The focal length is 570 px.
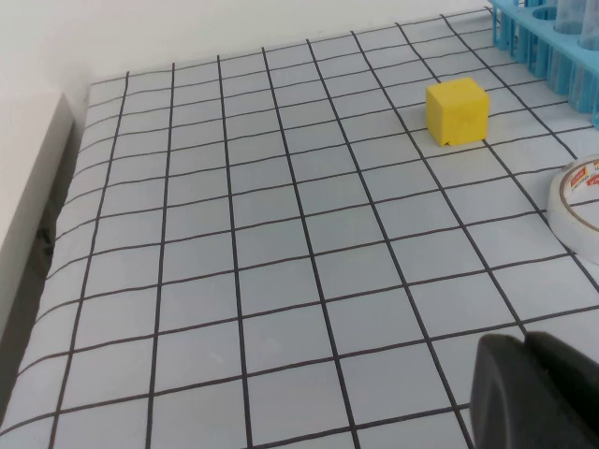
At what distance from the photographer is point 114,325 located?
35.2cm

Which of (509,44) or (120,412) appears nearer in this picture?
(120,412)

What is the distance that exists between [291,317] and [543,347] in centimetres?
24.2

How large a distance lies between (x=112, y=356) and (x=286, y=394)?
10.8cm

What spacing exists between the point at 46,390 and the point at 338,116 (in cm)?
33.0

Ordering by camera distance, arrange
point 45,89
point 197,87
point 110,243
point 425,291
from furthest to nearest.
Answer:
1. point 45,89
2. point 197,87
3. point 110,243
4. point 425,291

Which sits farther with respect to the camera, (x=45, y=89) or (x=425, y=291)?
(x=45, y=89)

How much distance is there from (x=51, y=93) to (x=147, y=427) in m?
0.52

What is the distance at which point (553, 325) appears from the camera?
0.31m

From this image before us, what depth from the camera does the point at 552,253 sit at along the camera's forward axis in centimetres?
35.3

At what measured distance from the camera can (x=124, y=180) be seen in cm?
48.2

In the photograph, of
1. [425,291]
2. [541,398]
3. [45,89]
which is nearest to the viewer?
[541,398]

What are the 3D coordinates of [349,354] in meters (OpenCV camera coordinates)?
(0.026, 0.068, 0.313)

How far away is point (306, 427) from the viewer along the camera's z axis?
28.2 cm

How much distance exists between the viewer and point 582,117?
0.47 meters

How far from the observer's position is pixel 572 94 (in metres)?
0.48

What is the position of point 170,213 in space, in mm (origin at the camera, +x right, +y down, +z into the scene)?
(-101, -13, 437)

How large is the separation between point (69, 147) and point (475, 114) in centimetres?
47.5

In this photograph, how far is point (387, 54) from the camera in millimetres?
608

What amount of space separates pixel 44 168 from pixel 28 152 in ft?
0.07

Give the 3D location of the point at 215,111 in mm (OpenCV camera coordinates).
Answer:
(-85, -117, 559)

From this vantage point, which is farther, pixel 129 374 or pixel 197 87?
pixel 197 87

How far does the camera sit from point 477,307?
12.88 inches
